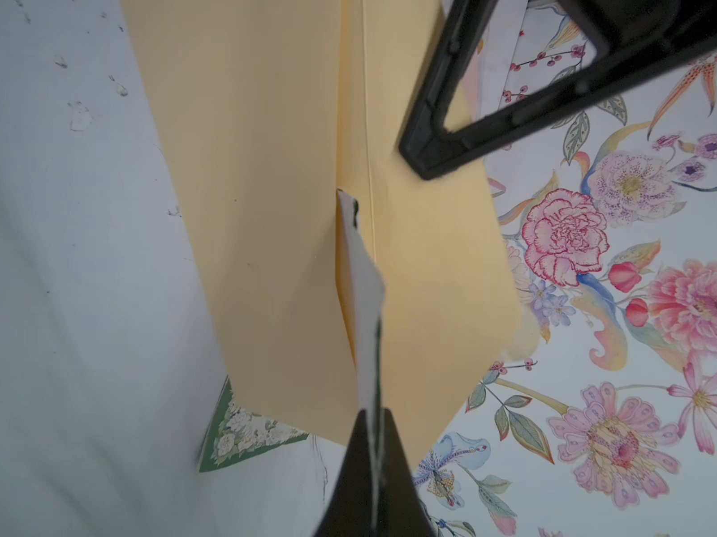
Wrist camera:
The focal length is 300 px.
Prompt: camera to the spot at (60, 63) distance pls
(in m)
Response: 0.149m

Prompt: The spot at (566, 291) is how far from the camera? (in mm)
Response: 493mm

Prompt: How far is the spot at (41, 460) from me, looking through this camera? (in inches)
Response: 7.2in

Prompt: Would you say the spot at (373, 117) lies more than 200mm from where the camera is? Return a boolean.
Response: False

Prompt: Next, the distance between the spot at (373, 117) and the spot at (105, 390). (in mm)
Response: 222mm

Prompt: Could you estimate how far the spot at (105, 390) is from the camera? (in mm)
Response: 197mm

